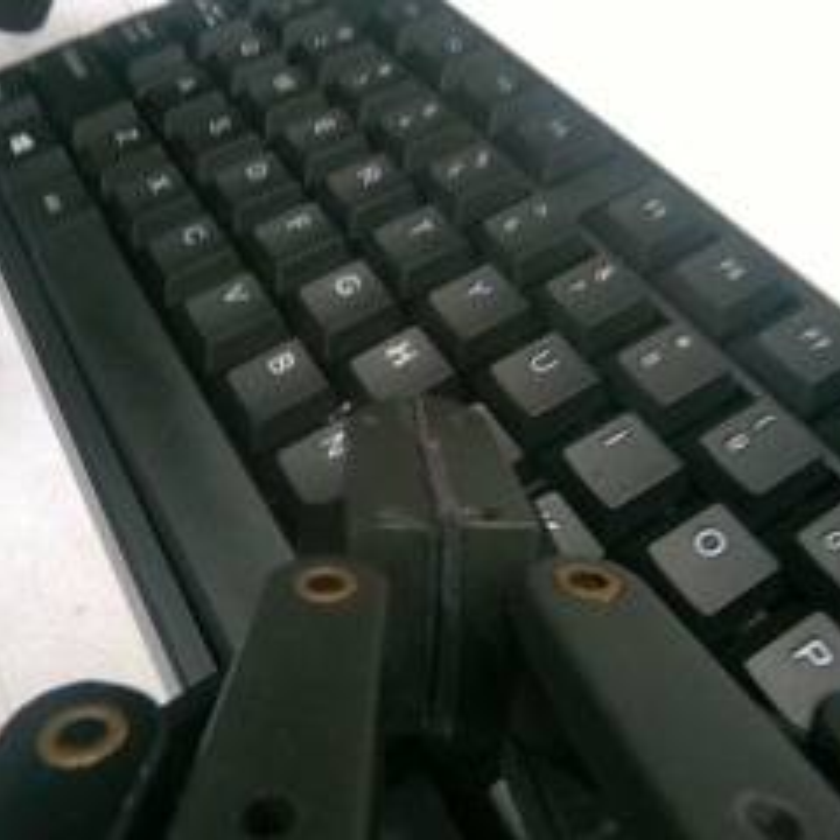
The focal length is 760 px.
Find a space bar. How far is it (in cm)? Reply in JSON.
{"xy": [225, 547], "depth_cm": 11.6}
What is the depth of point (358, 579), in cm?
7.0
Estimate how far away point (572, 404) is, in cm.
12.2
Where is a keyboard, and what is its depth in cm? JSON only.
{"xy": [320, 222], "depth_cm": 14.9}
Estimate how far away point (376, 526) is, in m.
0.074
